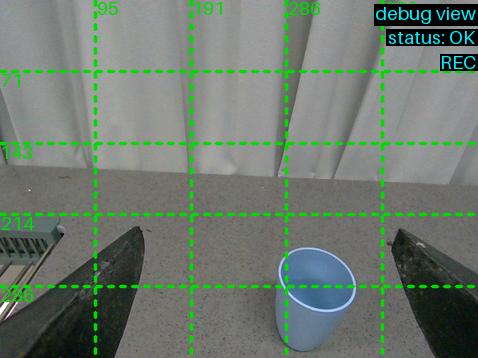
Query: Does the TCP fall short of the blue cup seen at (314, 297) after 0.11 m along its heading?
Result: Yes.
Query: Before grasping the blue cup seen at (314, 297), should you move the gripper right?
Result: Yes.
